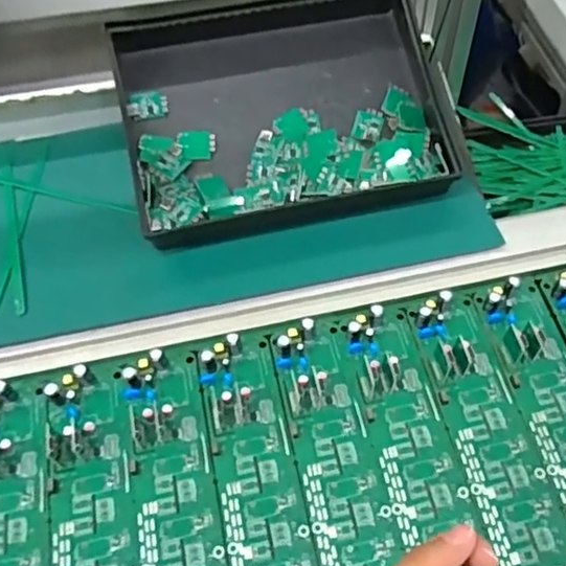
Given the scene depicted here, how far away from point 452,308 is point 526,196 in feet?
0.688

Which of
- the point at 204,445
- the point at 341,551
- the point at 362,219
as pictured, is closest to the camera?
the point at 341,551

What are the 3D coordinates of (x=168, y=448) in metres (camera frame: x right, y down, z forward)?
(-0.069, 0.101, 0.395)

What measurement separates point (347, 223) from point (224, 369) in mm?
142

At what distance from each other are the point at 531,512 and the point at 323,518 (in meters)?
0.121

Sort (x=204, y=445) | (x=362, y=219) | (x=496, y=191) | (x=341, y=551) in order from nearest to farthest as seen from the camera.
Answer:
(x=341, y=551) → (x=204, y=445) → (x=362, y=219) → (x=496, y=191)

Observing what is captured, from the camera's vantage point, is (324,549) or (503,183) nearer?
(324,549)

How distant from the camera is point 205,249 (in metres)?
0.468

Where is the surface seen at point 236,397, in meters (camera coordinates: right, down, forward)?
(-0.029, 0.072, 0.406)

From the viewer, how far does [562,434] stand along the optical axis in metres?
0.386

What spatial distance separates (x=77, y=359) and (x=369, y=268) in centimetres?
20.5

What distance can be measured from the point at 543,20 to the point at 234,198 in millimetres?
579

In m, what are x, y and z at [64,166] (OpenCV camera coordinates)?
(-0.170, -0.090, 0.525)

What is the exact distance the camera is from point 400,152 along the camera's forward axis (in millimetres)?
468

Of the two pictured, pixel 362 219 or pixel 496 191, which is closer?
pixel 362 219

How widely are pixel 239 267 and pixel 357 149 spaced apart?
0.124 metres

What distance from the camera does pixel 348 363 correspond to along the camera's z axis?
0.421 m

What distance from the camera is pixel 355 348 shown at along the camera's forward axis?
42.1 cm

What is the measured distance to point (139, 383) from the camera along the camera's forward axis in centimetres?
41.6

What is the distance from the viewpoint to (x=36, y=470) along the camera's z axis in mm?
393

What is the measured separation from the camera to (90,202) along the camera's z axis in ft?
1.687

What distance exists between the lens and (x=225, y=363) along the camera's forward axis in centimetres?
42.0
